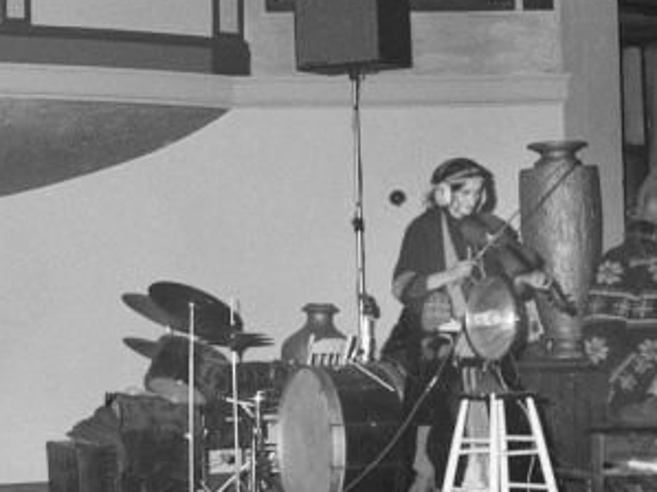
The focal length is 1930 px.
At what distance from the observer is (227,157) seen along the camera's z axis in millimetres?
10865

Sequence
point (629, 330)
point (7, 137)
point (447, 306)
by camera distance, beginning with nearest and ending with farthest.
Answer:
1. point (629, 330)
2. point (447, 306)
3. point (7, 137)

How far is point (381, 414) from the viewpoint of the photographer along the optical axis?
8.29m

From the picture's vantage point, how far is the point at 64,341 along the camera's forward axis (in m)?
10.9

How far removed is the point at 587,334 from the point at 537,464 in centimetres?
121

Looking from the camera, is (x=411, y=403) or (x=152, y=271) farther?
(x=152, y=271)

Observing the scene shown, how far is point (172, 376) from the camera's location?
9265 mm

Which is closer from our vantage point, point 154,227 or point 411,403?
point 411,403

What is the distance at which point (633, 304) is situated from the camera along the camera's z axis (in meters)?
7.02

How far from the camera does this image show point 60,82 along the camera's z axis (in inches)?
392

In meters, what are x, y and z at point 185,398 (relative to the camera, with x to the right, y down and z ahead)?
(-0.68, 0.72, 9.19)

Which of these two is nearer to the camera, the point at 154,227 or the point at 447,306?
the point at 447,306

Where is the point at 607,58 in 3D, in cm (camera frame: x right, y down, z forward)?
(160, -108, 1105)

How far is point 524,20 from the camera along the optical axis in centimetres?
1092

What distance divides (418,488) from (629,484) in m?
2.81

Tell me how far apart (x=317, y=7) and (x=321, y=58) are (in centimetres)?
26

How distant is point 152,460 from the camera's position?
29.9 feet

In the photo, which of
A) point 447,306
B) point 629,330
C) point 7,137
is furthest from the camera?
point 7,137

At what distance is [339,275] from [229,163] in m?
0.89

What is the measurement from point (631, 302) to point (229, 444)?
278 cm

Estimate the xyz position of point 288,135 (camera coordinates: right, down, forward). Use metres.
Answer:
(-0.22, -0.63, 10.90)

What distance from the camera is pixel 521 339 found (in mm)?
7657

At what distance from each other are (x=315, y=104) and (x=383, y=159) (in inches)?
19.7
